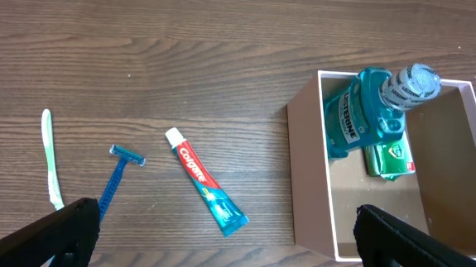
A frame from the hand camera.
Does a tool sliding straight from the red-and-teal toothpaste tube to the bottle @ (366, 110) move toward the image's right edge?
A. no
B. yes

B.

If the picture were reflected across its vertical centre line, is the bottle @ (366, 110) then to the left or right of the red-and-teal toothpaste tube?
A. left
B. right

A.

